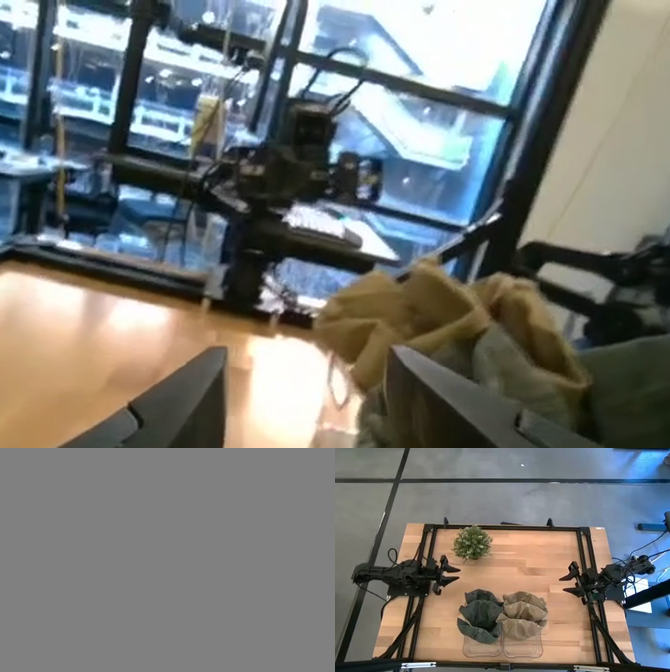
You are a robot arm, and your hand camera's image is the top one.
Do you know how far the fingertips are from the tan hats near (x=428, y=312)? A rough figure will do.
31 centimetres

